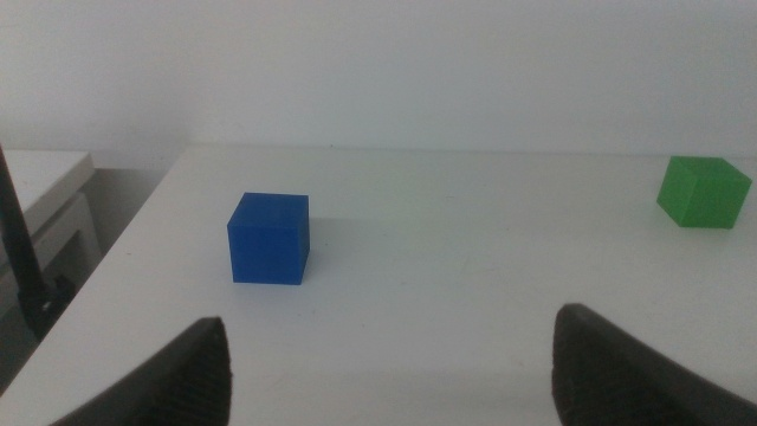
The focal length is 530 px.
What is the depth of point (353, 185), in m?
0.57
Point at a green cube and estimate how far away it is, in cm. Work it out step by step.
Position in the image: (705, 187)
Edge pixels: (702, 226), (705, 157)
Size in the image = √((705 - 702)² + (226 - 157)²) = 69 px
Physical size ≈ 6.8 cm
Depth = focal length · physical size / size in the image = 530 · 6.8 / 69 = 52.2 cm
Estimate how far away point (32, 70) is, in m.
0.61
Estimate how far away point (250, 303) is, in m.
0.40
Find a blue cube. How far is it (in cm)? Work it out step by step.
Position in the image: (269, 226)
Edge pixels: (266, 282), (270, 194)
Size in the image = √((270 - 266)² + (282 - 194)²) = 88 px
Physical size ≈ 6.8 cm
Depth = focal length · physical size / size in the image = 530 · 6.8 / 88 = 41.0 cm
